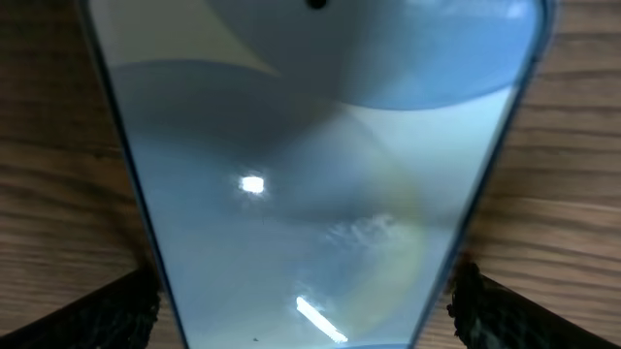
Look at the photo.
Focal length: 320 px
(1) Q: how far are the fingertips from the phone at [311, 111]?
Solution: My estimate: 0.06 metres.
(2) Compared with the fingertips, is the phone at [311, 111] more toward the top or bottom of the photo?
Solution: The phone at [311, 111] is nearer the top of the photo than the fingertips.
